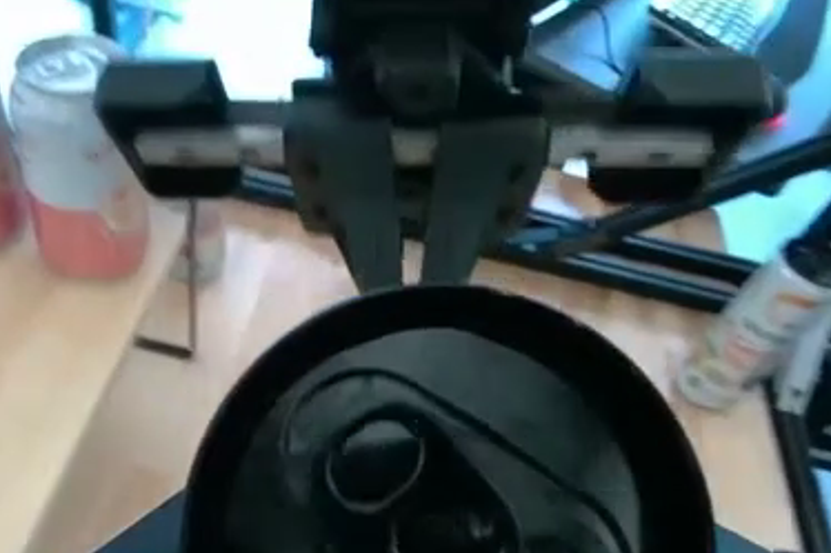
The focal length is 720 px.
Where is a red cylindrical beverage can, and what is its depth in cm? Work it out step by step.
Pixel: (85, 194)
Edge pixels: (55, 39), (102, 277)
Apparent span = √((102 − 55)² + (277 − 39)²) = 243 px
Physical span ≈ 12.5 cm
Depth = focal length × physical span / apparent span = 720 × 12.5 / 243 = 37.0 cm
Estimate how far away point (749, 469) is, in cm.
60.5
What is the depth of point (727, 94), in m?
0.192
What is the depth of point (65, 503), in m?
0.498
